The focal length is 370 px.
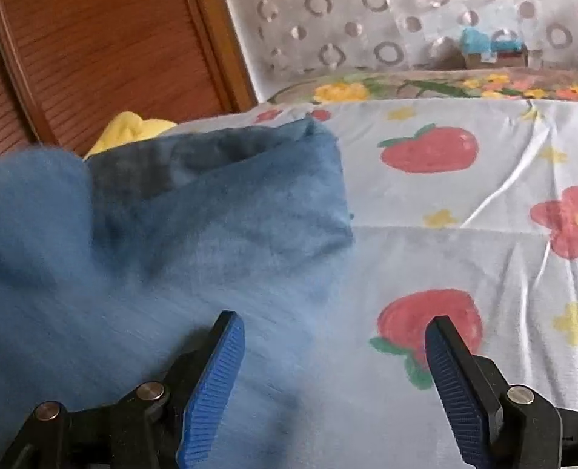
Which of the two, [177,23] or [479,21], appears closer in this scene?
[177,23]

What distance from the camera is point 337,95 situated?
1222 millimetres

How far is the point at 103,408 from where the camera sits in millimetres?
73

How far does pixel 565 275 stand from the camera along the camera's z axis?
0.475 ft

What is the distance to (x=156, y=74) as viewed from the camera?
1023 millimetres

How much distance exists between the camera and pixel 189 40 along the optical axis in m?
1.120

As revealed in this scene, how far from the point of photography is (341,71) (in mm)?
1992

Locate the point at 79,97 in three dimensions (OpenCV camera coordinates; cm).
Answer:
(-55.3, -34.1, 80.4)

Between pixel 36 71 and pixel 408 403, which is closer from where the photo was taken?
pixel 408 403

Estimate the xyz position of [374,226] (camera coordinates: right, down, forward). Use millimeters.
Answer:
(52, -5, 222)

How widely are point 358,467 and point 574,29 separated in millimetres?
2043

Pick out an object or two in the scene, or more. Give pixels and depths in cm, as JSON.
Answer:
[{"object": "bed", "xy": [555, 257], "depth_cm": 15.5}]

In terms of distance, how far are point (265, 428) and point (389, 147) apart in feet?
0.768

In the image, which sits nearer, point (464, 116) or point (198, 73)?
point (464, 116)

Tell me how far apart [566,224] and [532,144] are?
96 millimetres

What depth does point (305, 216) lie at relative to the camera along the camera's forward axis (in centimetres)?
17.1

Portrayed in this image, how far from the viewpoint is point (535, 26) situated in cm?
132.3

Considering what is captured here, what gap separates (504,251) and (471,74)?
1.204 metres
